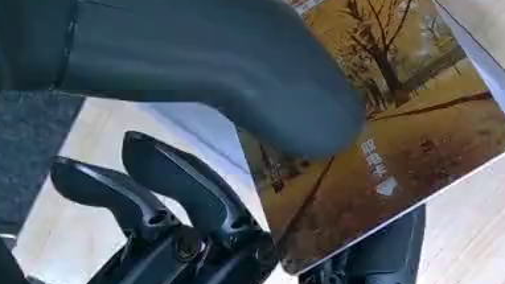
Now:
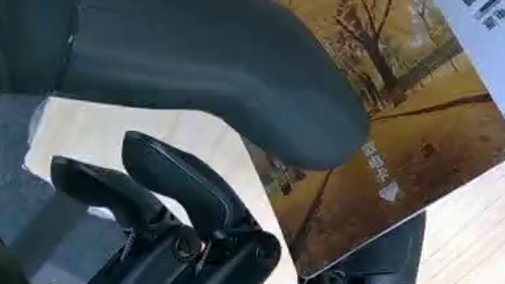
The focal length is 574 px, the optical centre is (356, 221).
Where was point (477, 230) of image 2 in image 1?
[437, 270]
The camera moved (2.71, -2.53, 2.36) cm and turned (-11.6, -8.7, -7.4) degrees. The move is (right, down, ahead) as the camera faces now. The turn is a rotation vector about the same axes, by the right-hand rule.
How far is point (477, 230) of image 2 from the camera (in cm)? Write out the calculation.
Match in image 1: (437, 270)
Lens distortion: small
Corrected for the turn = (437, 270) rotated by (11.6, 8.7, 7.4) degrees = (529, 169)
Disparity in y = 169 - 230 = -61 px
Pixels from centre = 169 - 221 = -52 px
Depth = (focal length * move down - pixels from centre * move ahead) / disparity = (574 * (-2.53) - (-52) * 2.36) / (-61) = (-1452.22 - (-122.72)) / (-61) = -1329.5 / (-61) = 21.8 cm
